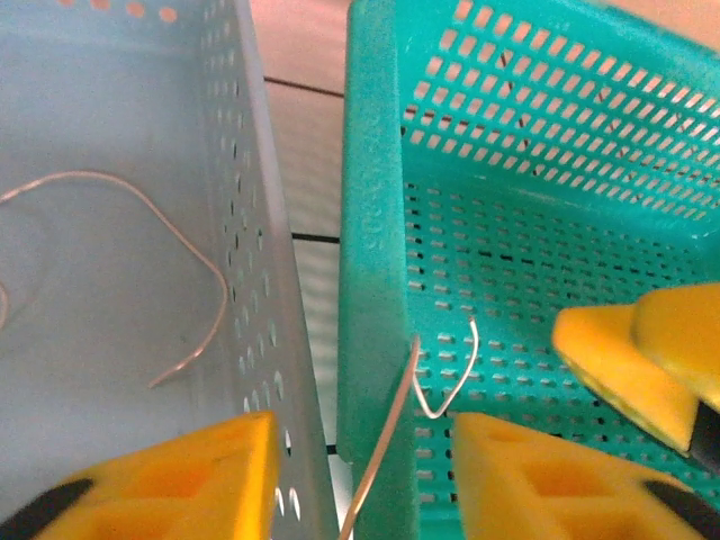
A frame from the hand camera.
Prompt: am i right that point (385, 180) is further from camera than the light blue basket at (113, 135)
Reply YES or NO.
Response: NO.

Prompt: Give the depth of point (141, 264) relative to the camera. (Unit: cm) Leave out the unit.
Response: 18.6

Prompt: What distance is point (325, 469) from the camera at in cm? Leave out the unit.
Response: 10.4

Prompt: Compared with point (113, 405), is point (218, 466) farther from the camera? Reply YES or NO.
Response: NO.

